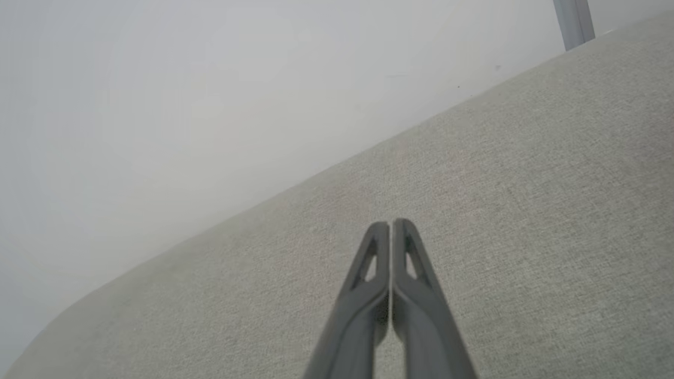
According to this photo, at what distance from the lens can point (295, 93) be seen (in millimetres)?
569

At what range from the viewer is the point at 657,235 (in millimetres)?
172

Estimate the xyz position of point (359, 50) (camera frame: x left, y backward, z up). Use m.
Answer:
(-0.033, -0.538, 0.206)

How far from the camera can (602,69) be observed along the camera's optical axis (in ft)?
0.98

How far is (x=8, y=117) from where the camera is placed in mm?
573

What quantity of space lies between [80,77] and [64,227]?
10.65 inches

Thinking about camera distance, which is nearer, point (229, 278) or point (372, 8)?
point (229, 278)

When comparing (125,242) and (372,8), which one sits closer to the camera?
(372,8)

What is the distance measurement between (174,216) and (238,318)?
1.322 ft

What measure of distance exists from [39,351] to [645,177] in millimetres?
670

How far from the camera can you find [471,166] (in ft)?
0.96

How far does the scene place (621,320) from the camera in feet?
0.52

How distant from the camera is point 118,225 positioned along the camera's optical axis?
2.215 ft

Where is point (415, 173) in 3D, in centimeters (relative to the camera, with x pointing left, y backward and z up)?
(-7.0, -32.7, 1.4)

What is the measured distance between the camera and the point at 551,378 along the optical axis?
162mm

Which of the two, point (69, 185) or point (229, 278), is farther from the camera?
point (69, 185)

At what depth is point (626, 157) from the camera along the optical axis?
215 millimetres

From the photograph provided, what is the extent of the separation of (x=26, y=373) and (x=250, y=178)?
36.2 cm

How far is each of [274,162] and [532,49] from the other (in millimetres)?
446

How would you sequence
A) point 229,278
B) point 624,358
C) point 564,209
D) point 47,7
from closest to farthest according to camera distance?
point 624,358
point 564,209
point 229,278
point 47,7

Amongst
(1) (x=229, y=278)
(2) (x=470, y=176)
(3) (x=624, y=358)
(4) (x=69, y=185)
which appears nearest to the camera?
(3) (x=624, y=358)

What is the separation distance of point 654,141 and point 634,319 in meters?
0.12

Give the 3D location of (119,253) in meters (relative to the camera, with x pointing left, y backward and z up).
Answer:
(0.379, -0.703, -0.112)
